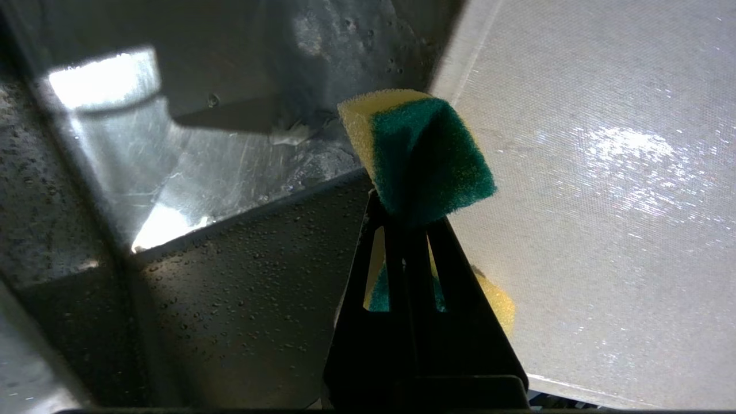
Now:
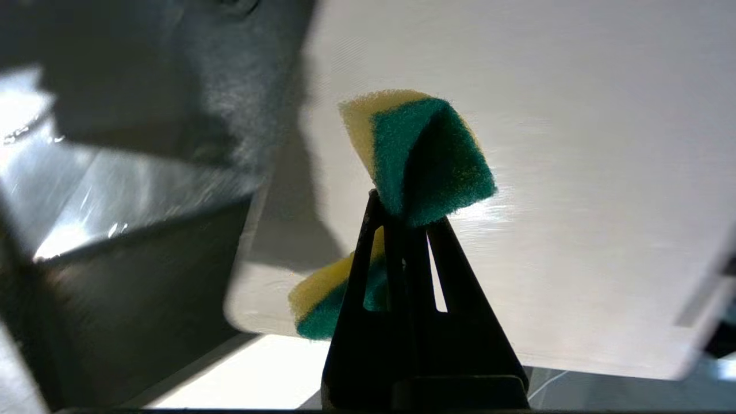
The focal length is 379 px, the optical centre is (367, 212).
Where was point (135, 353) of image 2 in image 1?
[237, 379]
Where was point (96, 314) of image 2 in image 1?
[196, 321]
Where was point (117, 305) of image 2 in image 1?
[216, 312]
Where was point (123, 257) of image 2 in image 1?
[219, 249]
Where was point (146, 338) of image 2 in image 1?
[247, 360]
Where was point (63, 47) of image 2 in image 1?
[154, 16]
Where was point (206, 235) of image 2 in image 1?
[301, 227]
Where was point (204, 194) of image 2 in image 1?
[298, 176]
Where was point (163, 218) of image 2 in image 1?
[256, 203]
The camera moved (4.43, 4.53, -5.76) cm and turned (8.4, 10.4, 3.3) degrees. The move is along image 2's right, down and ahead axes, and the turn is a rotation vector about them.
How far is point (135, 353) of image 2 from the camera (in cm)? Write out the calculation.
Same point in image 1: (237, 379)
Lens distortion: small
Corrected for the turn = (237, 379) rotated by (-8.4, -10.4, -3.3) degrees = (152, 480)
Parallax in y = 480 − 353 = 127 px
Pixels from centre = 480 − 212 = 268 px
Depth = (focal length × move down − pixels from centre × move ahead) / parallax = (379 × 4.53 − 268 × (-5.76)) / 127 = (1716.87 − (-1543.68)) / 127 = 3260.55 / 127 = 25.7 cm
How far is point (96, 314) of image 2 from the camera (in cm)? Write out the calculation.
Same point in image 1: (196, 321)
Lens distortion: small
Corrected for the turn = (196, 321) rotated by (-8.4, -10.4, -3.3) degrees = (100, 415)
Parallax in y = 415 − 314 = 101 px
Pixels from centre = 415 − 212 = 203 px
Depth = (focal length × move down − pixels from centre × move ahead) / parallax = (379 × 4.53 − 203 × (-5.76)) / 101 = (1716.87 − (-1169.28)) / 101 = 2886.15 / 101 = 28.6 cm
